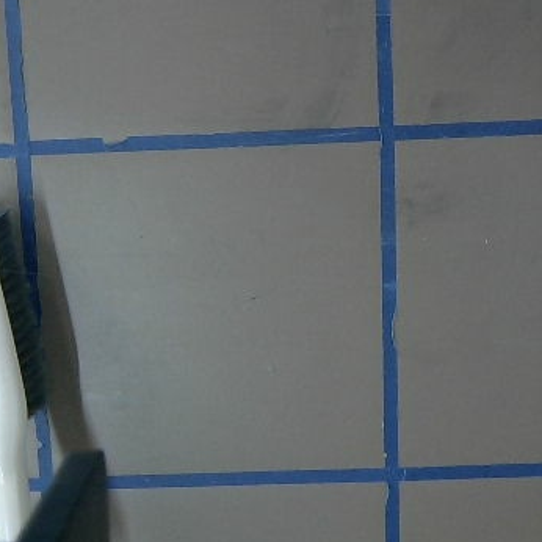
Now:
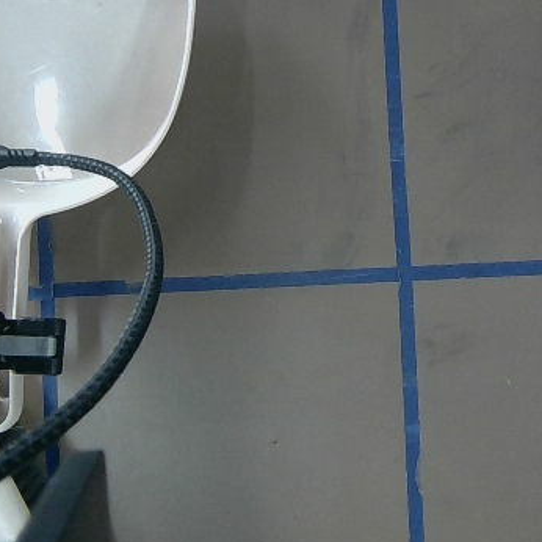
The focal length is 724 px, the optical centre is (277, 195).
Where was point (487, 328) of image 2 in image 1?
[468, 188]
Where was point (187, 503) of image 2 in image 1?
[168, 356]
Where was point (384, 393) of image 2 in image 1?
[363, 252]
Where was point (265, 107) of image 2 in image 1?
out of view
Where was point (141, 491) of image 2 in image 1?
[123, 345]
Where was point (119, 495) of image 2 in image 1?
[101, 349]
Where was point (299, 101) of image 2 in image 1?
out of view
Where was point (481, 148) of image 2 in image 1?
[470, 2]
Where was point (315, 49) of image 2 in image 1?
out of view
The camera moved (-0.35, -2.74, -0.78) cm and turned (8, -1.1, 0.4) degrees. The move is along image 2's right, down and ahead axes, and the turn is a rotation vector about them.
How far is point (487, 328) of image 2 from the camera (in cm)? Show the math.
Match in image 1: (468, 188)
Lens distortion: small
With the camera's turn undone = (468, 188) rotated by (-8, 1.1, -0.4) degrees = (485, 288)
Shift in y = 288 − 328 = -40 px
Pixels from centre = 288 − 195 = 93 px
Depth = (focal length × move down − pixels from centre × move ahead) ÷ shift = (724 × (-2.74) − 93 × (-0.78)) ÷ (-40) = (-1983.76 − (-72.54)) ÷ (-40) = -1911.22 ÷ (-40) = 47.8 cm
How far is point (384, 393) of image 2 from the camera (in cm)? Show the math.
Match in image 1: (363, 252)
Lens distortion: small
With the camera's turn undone = (363, 252) rotated by (-8, 1.1, -0.4) degrees = (380, 355)
Shift in y = 355 − 393 = -38 px
Pixels from centre = 355 − 195 = 160 px
Depth = (focal length × move down − pixels from centre × move ahead) ÷ shift = (724 × (-2.74) − 160 × (-0.78)) ÷ (-38) = (-1983.76 − (-124.8)) ÷ (-38) = -1858.96 ÷ (-38) = 48.9 cm
